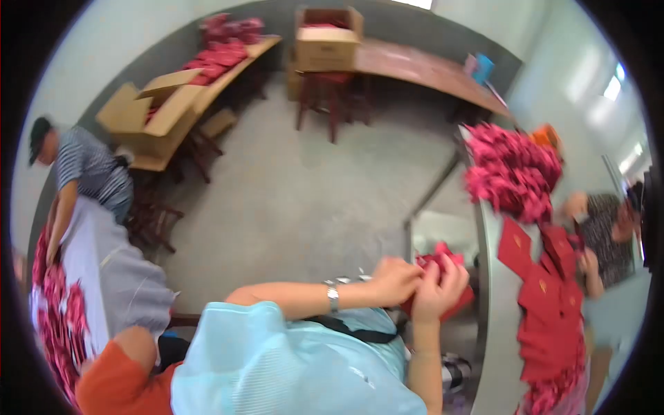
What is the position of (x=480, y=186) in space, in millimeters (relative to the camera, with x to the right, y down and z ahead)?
(407, -89, 487)

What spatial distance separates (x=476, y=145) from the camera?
0.538m

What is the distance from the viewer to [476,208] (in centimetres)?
49.8

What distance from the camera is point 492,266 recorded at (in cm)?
40.5

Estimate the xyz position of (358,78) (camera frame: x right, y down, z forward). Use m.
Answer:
(0.183, -1.123, 1.433)

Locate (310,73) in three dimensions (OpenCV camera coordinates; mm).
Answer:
(-199, -1168, 1413)

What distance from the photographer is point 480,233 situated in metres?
0.470

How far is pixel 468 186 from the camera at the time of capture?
0.538 m

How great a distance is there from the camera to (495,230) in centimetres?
44.7

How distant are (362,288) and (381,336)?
0.114 m

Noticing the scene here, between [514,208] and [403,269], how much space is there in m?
0.410

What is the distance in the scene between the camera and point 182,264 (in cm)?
118.0

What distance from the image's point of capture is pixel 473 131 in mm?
557

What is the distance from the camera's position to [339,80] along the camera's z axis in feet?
4.669
